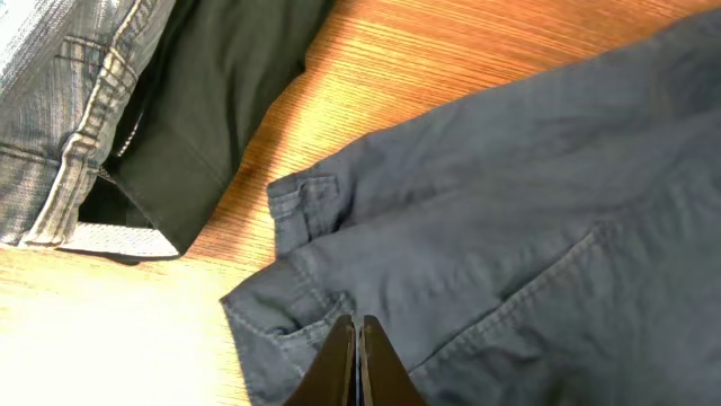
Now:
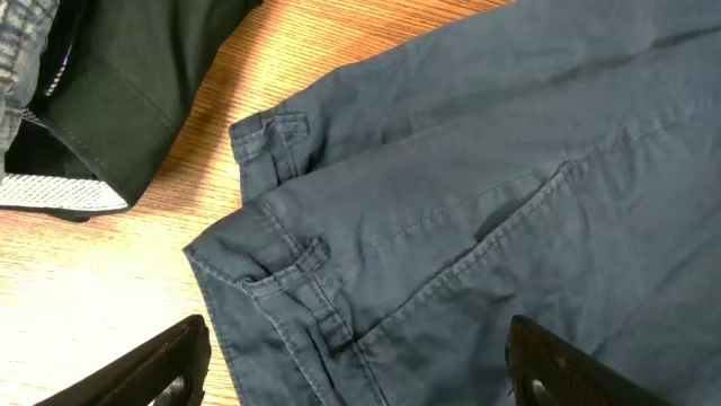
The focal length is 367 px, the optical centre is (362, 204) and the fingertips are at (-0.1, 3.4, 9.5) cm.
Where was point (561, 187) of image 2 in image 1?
[592, 248]
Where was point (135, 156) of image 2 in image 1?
[189, 210]
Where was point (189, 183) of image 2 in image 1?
[231, 231]
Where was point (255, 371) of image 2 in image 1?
out of view
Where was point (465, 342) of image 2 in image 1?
[489, 403]
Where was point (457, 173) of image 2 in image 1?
[481, 233]
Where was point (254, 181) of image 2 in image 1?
[287, 236]
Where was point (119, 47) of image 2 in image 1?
[183, 115]
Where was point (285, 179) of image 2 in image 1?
[315, 236]
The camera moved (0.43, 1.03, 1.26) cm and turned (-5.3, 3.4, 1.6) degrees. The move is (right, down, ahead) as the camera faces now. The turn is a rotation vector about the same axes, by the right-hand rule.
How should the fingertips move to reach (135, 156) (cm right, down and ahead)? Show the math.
Match in image 1: (189, 210)
Lens distortion: small
With the camera's turn undone = (189, 210) rotated by (5.3, -3.4, -1.6) degrees = (161, 181)
Disparity in x = 161 - 135 = 26 px
Pixels from centre = 161 - 362 = -201 px
Depth = (focal length * move right - pixels from centre * move ahead) / disparity = (367 * 0.43 - (-201) * 1.26) / 26 = (157.81 - (-253.26)) / 26 = 411.07 / 26 = 15.8 cm
Right of the camera = (x - centre x) * depth / focal length = (135 - 362) * 15.8 / 367 = -9.8 cm
Down from the camera = (y - centre y) * depth / focal length = (156 - 204) * 15.8 / 367 = -2.1 cm
Offset = (right, down, depth) - fingertips = (-9.8, -2.1, 15.8) - (-0.1, 3.4, 9.5) = (-9.7, -5.5, 6.3) cm
Between the fingers? no
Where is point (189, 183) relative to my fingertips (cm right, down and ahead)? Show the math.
Match in image 1: (231, 231)
Lens distortion: small
With the camera's turn undone = (231, 231) rotated by (5.3, -3.4, -1.6) degrees = (207, 201)
Disparity in x = 207 - 189 = 18 px
Pixels from centre = 207 - 362 = -155 px
Depth = (focal length * move right - pixels from centre * move ahead) / disparity = (367 * 0.43 - (-155) * 1.26) / 18 = (157.81 - (-195.3)) / 18 = 353.11 / 18 = 19.6 cm
Right of the camera = (x - centre x) * depth / focal length = (189 - 362) * 19.6 / 367 = -9.2 cm
Down from the camera = (y - centre y) * depth / focal length = (183 - 204) * 19.6 / 367 = -1.1 cm
Offset = (right, down, depth) - fingertips = (-9.2, -1.1, 19.6) - (-0.1, 3.4, 9.5) = (-9.1, -4.5, 10.1) cm
Between the fingers? no
